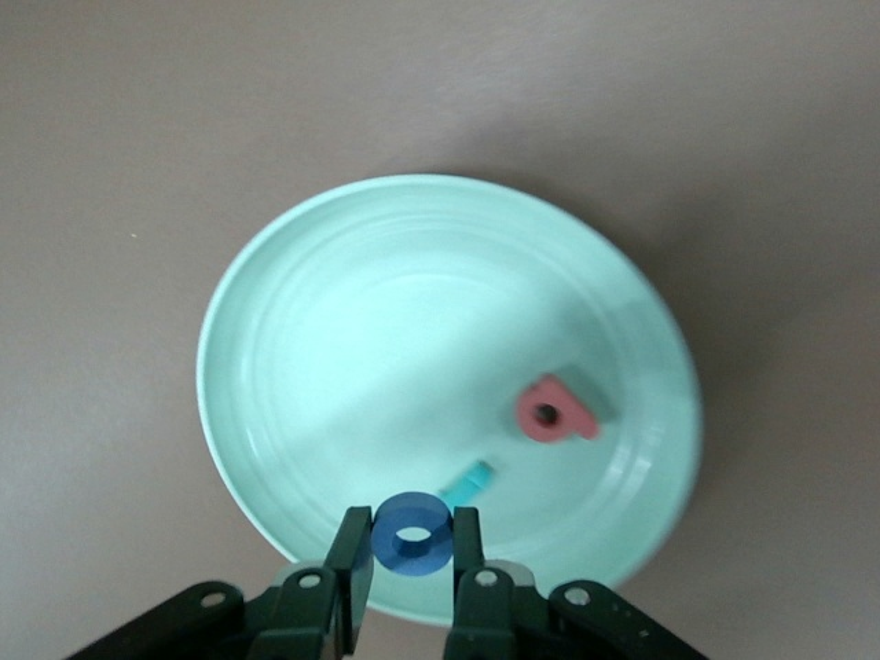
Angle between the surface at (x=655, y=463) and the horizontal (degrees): 32 deg
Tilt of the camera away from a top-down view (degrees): 22 deg
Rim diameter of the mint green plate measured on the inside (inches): 7 inches
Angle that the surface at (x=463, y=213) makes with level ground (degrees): 36 deg
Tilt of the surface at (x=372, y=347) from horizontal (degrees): 1 deg
